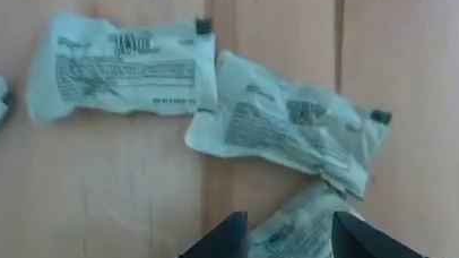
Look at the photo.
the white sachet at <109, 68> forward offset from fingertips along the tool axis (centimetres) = 1.5
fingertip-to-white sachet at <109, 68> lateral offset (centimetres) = left by 5.6
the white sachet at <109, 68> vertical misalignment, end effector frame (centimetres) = up by 4.6
